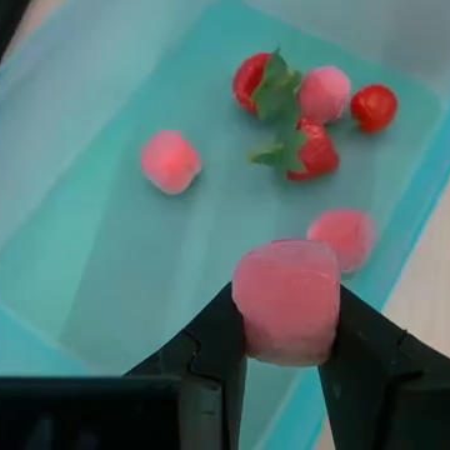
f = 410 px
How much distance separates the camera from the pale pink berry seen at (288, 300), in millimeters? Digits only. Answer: 86
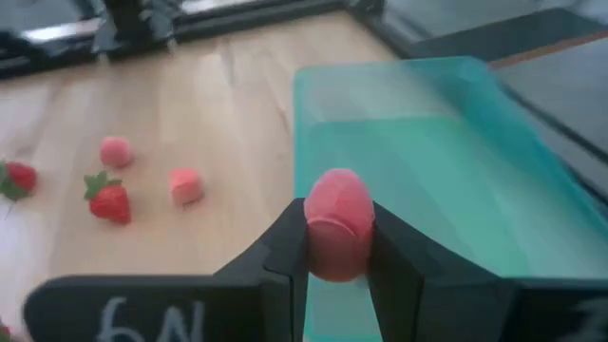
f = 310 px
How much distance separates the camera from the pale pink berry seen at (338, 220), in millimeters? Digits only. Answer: 84
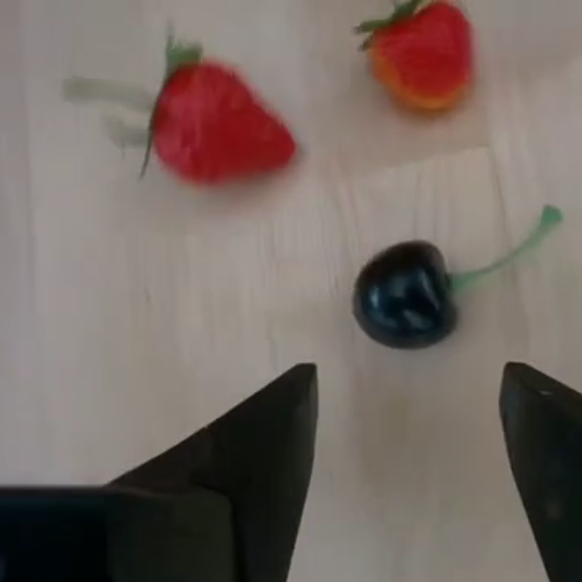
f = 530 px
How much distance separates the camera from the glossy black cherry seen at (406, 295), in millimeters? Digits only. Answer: 128
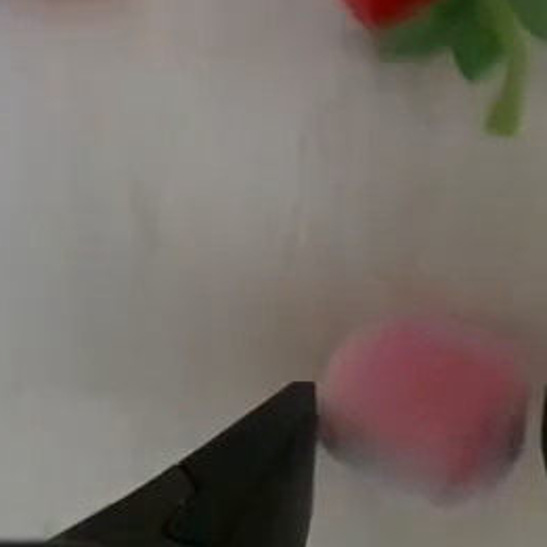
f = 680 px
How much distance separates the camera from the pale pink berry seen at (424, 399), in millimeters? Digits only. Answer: 108
